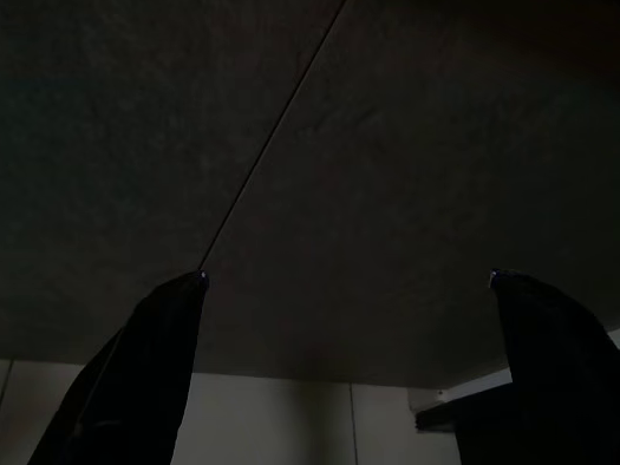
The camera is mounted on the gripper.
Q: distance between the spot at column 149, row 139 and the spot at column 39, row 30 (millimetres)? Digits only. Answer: 81
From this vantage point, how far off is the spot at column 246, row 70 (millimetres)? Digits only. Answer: 235
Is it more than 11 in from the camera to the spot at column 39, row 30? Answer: No.
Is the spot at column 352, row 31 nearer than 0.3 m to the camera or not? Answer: Yes.
